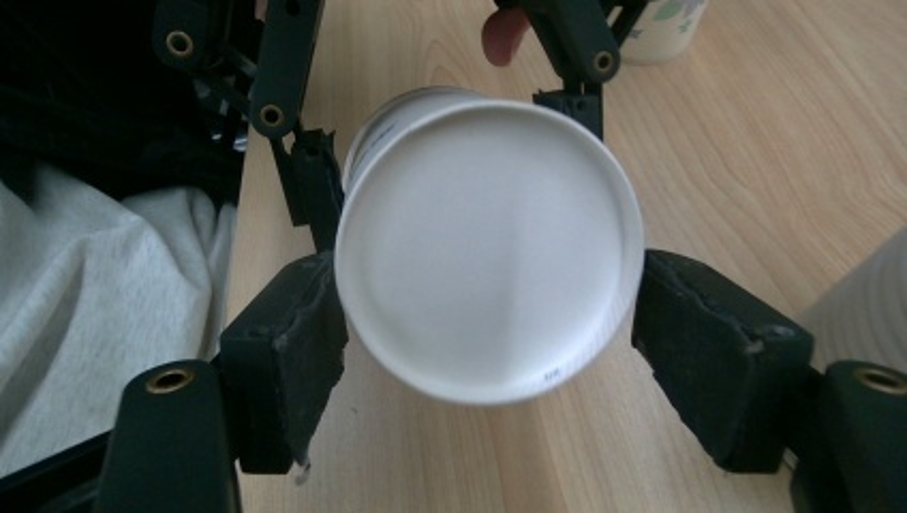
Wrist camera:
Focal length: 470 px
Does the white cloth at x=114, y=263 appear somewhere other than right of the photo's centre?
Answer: yes
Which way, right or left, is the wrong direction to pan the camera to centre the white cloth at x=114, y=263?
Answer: right
